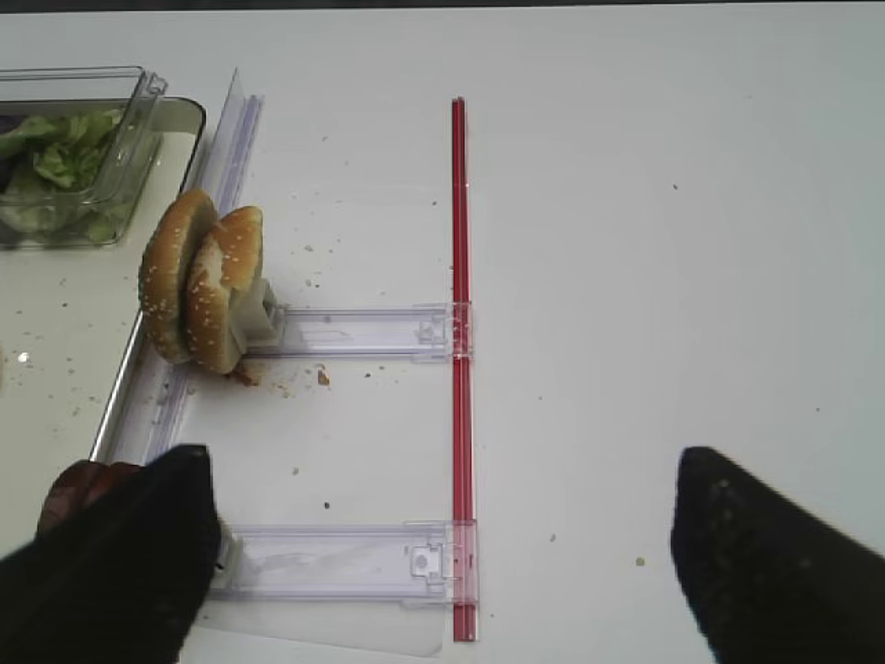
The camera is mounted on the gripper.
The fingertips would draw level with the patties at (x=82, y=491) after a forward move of 13.5 centimetres.
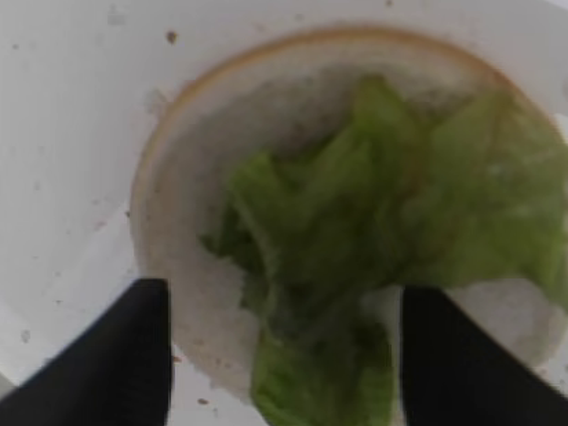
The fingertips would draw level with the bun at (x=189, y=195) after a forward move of 3.0 centimetres.
